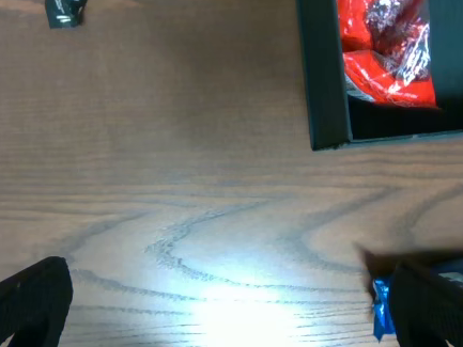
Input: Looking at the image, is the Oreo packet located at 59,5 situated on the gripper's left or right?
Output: left
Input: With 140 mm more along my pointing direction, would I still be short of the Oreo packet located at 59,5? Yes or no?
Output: yes
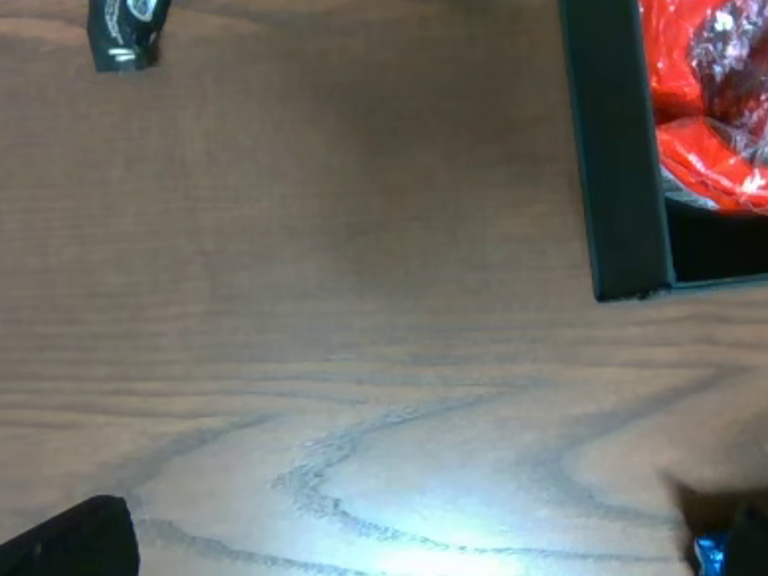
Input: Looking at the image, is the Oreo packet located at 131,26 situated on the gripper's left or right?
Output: left
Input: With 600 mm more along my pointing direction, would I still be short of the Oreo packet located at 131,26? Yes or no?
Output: no
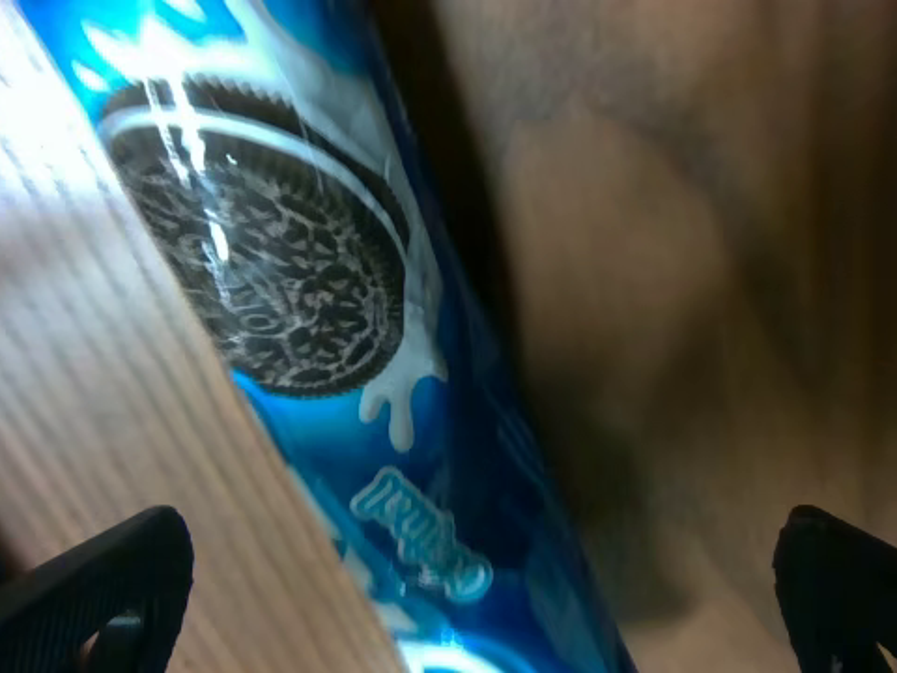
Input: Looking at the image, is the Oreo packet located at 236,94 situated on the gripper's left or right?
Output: left
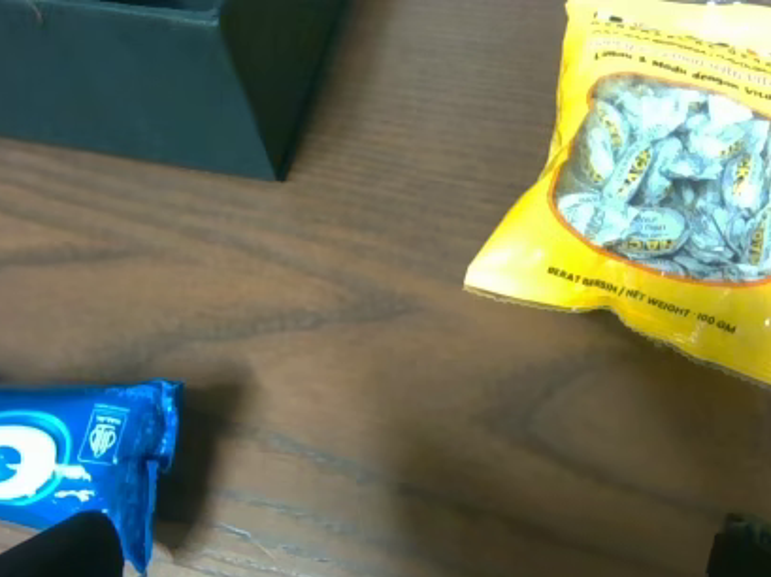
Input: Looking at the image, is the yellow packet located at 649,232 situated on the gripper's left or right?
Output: right
